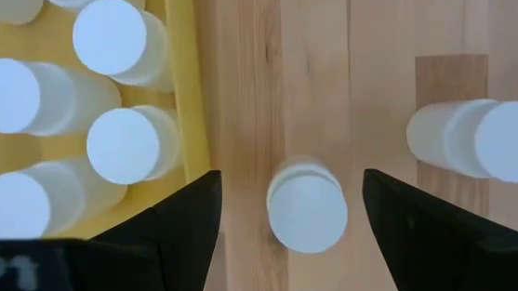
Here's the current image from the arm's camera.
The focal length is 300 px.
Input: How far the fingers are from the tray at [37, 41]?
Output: 21.8 centimetres
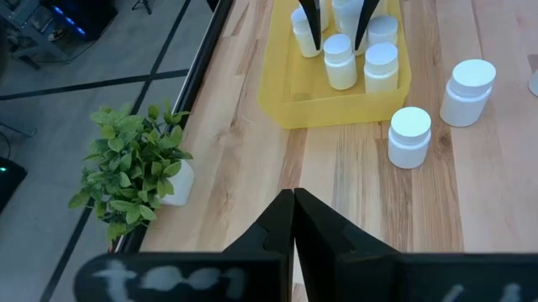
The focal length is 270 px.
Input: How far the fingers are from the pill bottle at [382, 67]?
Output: 26.2 centimetres
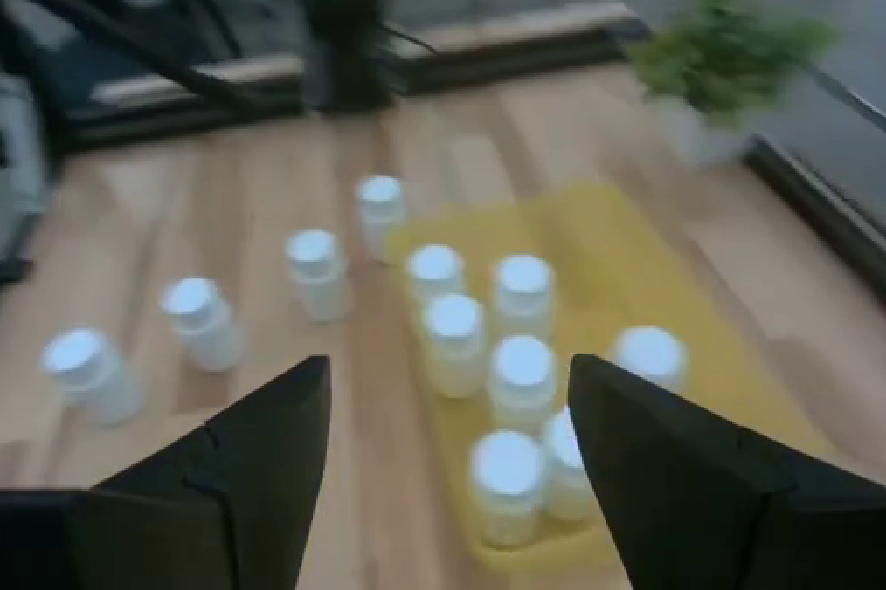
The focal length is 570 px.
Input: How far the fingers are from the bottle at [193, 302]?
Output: 33.0 centimetres
